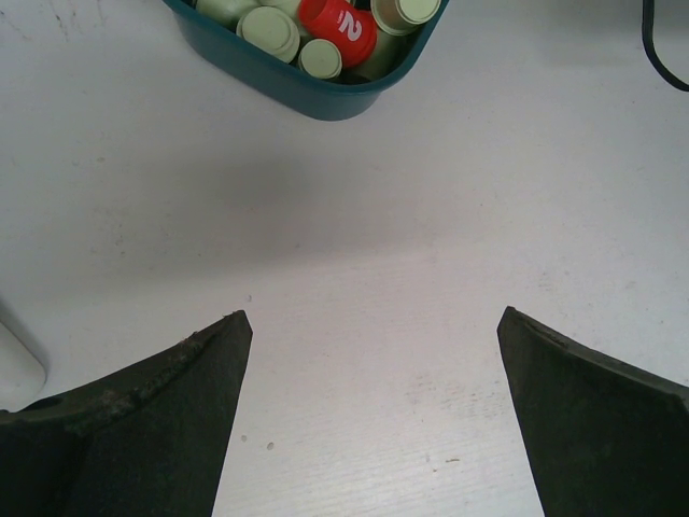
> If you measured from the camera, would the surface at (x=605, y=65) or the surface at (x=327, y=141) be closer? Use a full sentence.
Weighing the surface at (x=605, y=65) against the surface at (x=327, y=141) for camera distance, the nearer is the surface at (x=327, y=141).
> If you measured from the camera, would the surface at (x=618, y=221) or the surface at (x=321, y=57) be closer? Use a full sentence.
Weighing the surface at (x=618, y=221) against the surface at (x=321, y=57) for camera distance, the nearer is the surface at (x=321, y=57).
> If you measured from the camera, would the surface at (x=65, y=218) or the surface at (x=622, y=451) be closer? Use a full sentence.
Weighing the surface at (x=65, y=218) against the surface at (x=622, y=451) for camera distance, the nearer is the surface at (x=622, y=451).
